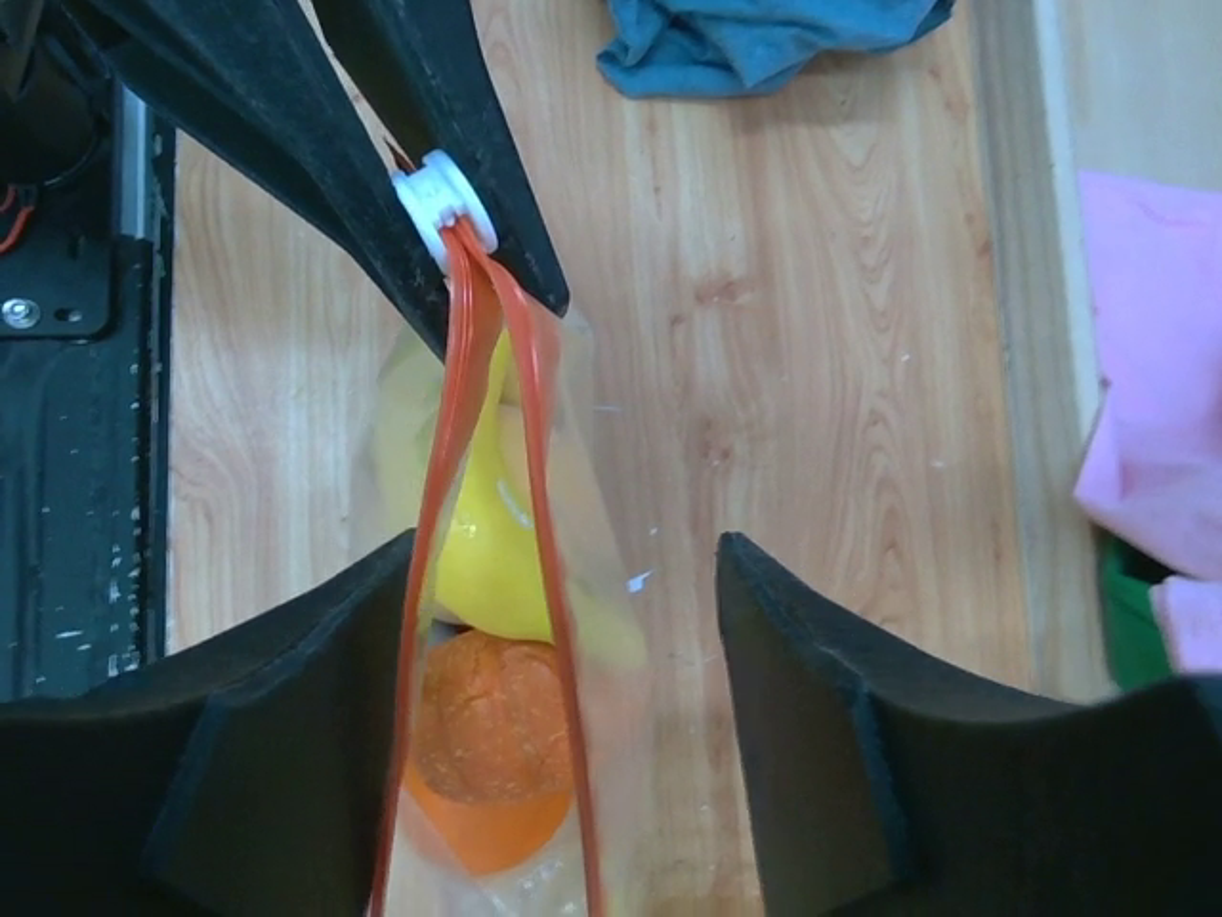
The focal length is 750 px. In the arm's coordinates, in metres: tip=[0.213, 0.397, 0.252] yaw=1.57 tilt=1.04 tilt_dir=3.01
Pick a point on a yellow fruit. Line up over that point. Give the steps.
Yellow fruit: at (487, 554)
Going straight down, the gripper lands at: (493, 562)
Error right in the image ≈ -0.015 m
Error up in the image ≈ 0.000 m
Image right, in the arm's axes = (cos(yaw), sin(yaw)) = (cos(1.57), sin(1.57)) = (0.001, 1.000)
Image up, in the arm's axes = (-sin(yaw), cos(yaw)) = (-1.000, 0.001)
Move = error right * image right + error up * image up = -0.015 * (0.001, 1.000) + 0.000 * (-1.000, 0.001) = (0.000, -0.015) m
Target = tip + move = (0.213, 0.397) + (0.000, -0.015) = (0.213, 0.382) m
Length of the move = sqrt(0.000^2 + (-0.015)^2) = 0.015 m
Lined up to begin with (within 0.02 m)? 0.015 < 0.02, so yes
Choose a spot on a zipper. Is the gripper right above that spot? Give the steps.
Zipper: at (468, 268)
Going straight down, the gripper lands at: (493, 562)
Error right in the image ≈ -0.024 m
Error up in the image ≈ 0.039 m
Image right, in the arm's axes = (cos(yaw), sin(yaw)) = (cos(1.57), sin(1.57)) = (0.001, 1.000)
Image up, in the arm's axes = (-sin(yaw), cos(yaw)) = (-1.000, 0.001)
Move = error right * image right + error up * image up = -0.024 * (0.001, 1.000) + 0.039 * (-1.000, 0.001) = (-0.039, -0.024) m
Target = tip + move = (0.213, 0.397) + (-0.039, -0.024) = (0.174, 0.373) m
Length of the move = sqrt((-0.039)^2 + (-0.024)^2) = 0.046 m
Lined up (within 0.02 m)? 0.046 >= 0.02, so no
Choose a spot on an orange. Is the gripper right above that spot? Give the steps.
Orange: at (487, 746)
Going straight down, the gripper lands at: (493, 562)
Error right in the image ≈ -0.012 m
Error up in the image ≈ -0.053 m
Image right, in the arm's axes = (cos(yaw), sin(yaw)) = (cos(1.57), sin(1.57)) = (0.001, 1.000)
Image up, in the arm's axes = (-sin(yaw), cos(yaw)) = (-1.000, 0.001)
Move = error right * image right + error up * image up = -0.012 * (0.001, 1.000) + (-0.053) * (-1.000, 0.001) = (0.053, -0.012) m
Target = tip + move = (0.213, 0.397) + (0.053, -0.012) = (0.266, 0.385) m
Length of the move = sqrt(0.053^2 + (-0.012)^2) = 0.054 m
Lined up (within 0.02 m)? 0.054 >= 0.02, so no
